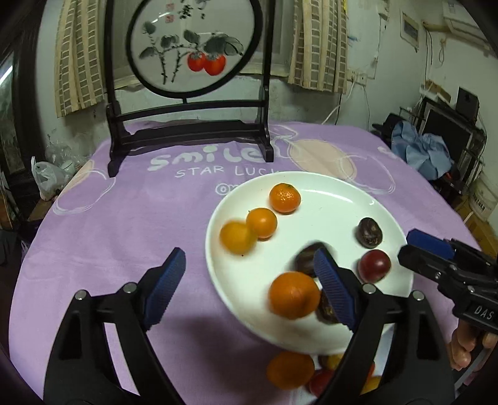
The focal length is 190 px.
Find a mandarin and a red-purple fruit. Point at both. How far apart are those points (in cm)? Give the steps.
Mandarin: pixel (285, 198), depth ≈ 24.6 cm
Red-purple fruit: pixel (374, 265), depth ≈ 16.0 cm
Gap across the image ≈ 11.0 cm
Depth gap = 24.6 − 16.0 = 8.6 cm
Total distance = √(gap across the image² + depth gap²) = √(11.0² + 8.6²) = 14.0 cm
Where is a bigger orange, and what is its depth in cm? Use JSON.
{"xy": [294, 294], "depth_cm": 13.1}
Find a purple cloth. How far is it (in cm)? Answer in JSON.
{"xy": [124, 218], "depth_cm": 23.7}
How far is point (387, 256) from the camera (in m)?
0.164
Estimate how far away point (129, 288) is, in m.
0.067
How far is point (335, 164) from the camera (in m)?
0.379
